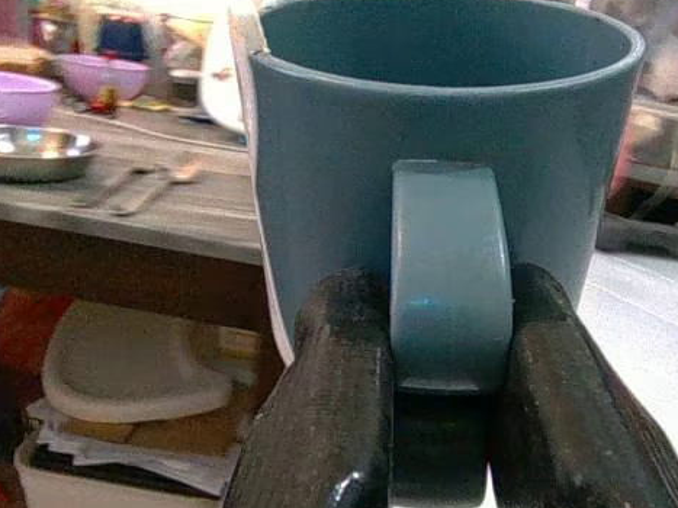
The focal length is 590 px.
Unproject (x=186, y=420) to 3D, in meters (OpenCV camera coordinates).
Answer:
(-0.248, 0.270, 0.966)

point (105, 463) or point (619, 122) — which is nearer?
point (619, 122)

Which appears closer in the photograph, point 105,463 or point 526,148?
point 526,148

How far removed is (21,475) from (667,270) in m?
0.963

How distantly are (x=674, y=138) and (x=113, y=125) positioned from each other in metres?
0.771

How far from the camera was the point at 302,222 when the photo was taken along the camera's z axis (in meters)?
0.103

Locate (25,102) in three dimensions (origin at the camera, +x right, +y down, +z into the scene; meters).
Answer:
(-0.335, -0.162, 0.653)

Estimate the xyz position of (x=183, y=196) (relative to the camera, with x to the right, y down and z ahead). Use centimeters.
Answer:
(-15.4, -5.7, 59.4)

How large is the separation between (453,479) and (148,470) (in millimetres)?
921

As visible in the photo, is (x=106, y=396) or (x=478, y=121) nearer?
(x=478, y=121)

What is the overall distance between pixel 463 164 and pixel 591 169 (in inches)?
1.13

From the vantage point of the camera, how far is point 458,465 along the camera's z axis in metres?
0.078

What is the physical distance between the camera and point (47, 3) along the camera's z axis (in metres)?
1.112

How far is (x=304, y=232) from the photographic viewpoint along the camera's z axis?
10.4 cm

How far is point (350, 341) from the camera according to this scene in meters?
0.071

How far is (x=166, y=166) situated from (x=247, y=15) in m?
0.583

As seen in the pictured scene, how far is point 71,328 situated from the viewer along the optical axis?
43.05 inches

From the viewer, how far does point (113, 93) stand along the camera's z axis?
0.950 m

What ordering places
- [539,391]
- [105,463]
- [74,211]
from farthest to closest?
[105,463], [74,211], [539,391]

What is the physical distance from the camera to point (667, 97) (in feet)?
2.501

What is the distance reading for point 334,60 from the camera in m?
0.152

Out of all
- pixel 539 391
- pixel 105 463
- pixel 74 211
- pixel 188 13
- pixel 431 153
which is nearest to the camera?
pixel 539 391

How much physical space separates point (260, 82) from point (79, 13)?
121.0 cm
